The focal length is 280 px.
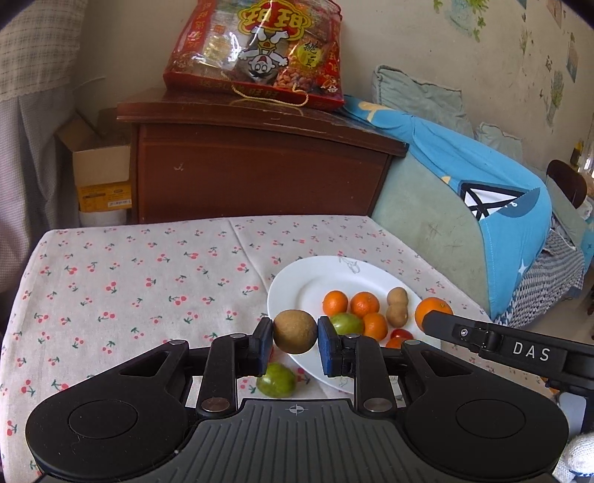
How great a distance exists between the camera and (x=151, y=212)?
379 millimetres

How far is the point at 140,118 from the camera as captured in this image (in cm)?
28.3

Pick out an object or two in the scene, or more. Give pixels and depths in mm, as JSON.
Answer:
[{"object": "cherry-print tabletop", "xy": [111, 282], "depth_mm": 252}, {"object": "brown round fruit", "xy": [295, 331], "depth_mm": 137}, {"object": "green fruit", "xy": [277, 380], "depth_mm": 197}, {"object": "wooden cabinet", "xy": [260, 167], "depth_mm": 407}, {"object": "white plate", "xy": [297, 282], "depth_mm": 317}, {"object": "red snack bag", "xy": [256, 52], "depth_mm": 439}]

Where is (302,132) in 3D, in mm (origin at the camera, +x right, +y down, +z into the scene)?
(6, -183, 381)

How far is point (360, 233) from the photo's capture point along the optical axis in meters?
0.48

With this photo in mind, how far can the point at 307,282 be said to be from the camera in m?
0.33

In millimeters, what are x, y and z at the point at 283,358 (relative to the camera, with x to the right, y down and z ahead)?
(-13, 91, 239)

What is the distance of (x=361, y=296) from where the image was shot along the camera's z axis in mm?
296

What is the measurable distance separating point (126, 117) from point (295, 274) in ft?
0.99

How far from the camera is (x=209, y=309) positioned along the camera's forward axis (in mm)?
263

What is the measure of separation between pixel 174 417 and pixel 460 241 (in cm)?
44.4

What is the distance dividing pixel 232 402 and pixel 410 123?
548 mm

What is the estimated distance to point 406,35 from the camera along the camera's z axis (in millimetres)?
672

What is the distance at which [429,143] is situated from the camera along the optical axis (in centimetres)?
42.2

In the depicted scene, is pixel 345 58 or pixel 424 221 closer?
pixel 424 221

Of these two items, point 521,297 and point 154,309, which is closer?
point 154,309

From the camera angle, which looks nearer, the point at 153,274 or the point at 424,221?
the point at 153,274

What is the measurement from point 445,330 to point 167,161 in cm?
38.4
